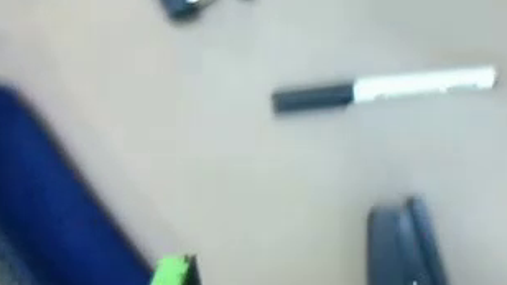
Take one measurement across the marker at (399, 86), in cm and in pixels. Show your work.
Actual size ≈ 13.6 cm
Opposite edges: (272, 102), (496, 75)
Size in pixels = √((496 − 272)² + (102 − 75)²) = 226 px
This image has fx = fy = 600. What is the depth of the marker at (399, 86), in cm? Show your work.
Distance from the camera = focal length × actual size / size in pixels = 600 × 13.6 / 226 = 36.1 cm
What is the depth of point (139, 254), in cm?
34.5
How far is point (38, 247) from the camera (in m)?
0.294
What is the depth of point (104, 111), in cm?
36.0
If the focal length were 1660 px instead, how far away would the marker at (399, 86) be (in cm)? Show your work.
Distance from the camera = focal length × actual size / size in pixels = 1660 × 13.6 / 226 = 99.9 cm
